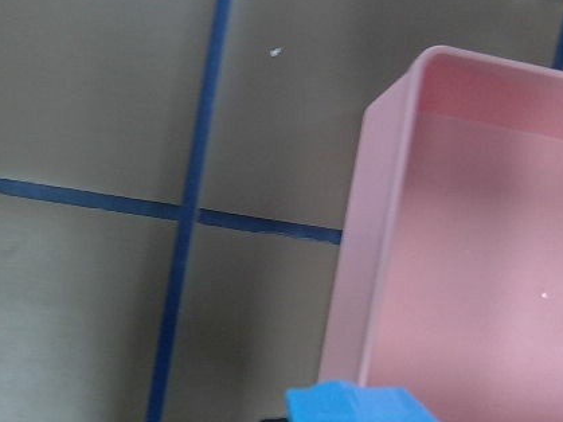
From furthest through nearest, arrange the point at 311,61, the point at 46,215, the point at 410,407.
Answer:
the point at 311,61, the point at 46,215, the point at 410,407

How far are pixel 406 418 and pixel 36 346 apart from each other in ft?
1.03

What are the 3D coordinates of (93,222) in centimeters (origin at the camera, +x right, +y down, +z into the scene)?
(-12.2, 0.7, 39.9)

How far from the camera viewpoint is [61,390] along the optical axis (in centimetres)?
39.4

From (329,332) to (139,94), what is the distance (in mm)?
201

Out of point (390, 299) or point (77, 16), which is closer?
point (77, 16)

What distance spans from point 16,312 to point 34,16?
0.617 ft

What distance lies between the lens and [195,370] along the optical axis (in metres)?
0.41

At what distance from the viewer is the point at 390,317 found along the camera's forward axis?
433mm

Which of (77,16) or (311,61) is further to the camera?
(311,61)

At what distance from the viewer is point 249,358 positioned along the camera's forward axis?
41.8 cm

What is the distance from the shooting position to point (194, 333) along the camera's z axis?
0.41 meters

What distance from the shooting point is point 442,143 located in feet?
1.45

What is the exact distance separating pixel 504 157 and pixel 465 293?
10.0 centimetres

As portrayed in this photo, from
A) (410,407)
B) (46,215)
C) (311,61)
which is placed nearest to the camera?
(410,407)

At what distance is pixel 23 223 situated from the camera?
1.281 feet

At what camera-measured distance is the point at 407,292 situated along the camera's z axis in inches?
17.15

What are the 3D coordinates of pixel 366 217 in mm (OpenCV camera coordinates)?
(50, 4, 374)

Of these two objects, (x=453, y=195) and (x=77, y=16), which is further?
(x=453, y=195)

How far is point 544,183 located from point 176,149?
0.26 meters

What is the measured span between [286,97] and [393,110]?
0.09m

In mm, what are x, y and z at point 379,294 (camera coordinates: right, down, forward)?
(52, 45, 331)

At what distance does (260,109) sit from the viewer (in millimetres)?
420
